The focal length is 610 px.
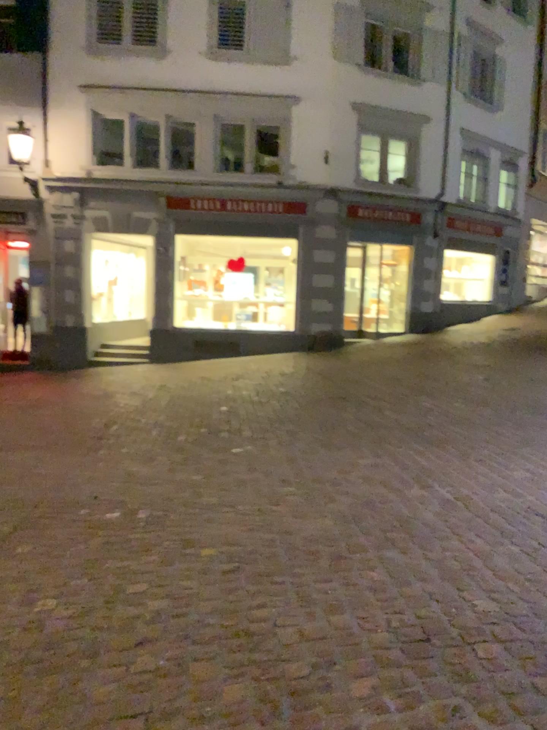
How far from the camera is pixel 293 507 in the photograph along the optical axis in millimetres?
3594

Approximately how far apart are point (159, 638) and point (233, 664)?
0.35m

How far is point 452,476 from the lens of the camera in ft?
12.8

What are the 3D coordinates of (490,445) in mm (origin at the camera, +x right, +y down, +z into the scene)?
(1611, 650, 4512)

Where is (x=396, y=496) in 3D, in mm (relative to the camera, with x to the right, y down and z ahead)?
(737, 829, 3633)

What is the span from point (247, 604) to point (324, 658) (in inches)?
19.6

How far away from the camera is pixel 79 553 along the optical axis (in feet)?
10.4

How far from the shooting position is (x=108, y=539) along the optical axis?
10.9 ft

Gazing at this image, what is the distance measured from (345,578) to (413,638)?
0.53 metres

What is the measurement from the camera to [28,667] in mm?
2178

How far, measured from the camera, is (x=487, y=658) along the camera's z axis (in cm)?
199

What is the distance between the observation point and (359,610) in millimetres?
2352

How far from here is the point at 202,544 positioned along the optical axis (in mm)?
3146

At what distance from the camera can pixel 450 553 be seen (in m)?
2.80

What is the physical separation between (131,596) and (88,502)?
148 cm

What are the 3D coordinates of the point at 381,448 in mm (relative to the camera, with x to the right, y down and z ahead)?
(845, 700, 4711)
